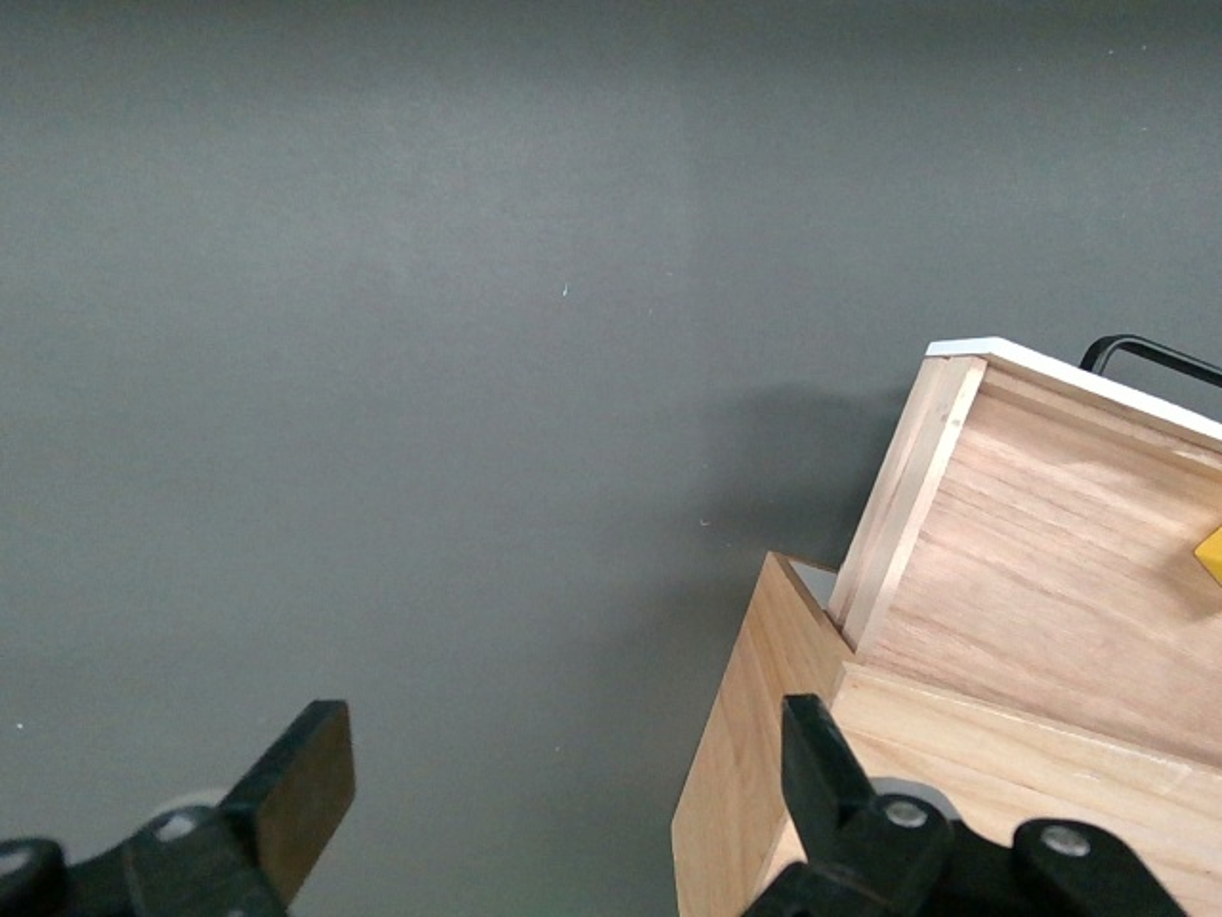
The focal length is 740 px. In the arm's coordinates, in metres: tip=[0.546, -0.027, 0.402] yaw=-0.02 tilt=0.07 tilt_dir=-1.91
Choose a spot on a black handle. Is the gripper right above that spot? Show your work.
Black handle: at (1148, 348)
Where the gripper would land: (616, 464)
Offset right in the picture: about 0.299 m
Offset up in the picture: about 0.084 m
Picture right, in the arm's axes = (cos(yaw), sin(yaw)) = (cos(-0.02), sin(-0.02)) = (1.000, -0.020)
Picture up, in the arm's axes = (-sin(yaw), cos(yaw)) = (0.020, 1.000)
Move = offset right * picture right + offset up * picture up = 0.299 * (1.000, -0.020) + 0.084 * (0.020, 1.000) = (0.301, 0.078) m
Goal = tip + move = (0.546, -0.027) + (0.301, 0.078) = (0.847, 0.051) m
Distance to move = sqrt(0.301^2 + 0.078^2) = 0.311 m
Lined up (within 0.02 m)? 0.311 >= 0.02, so no
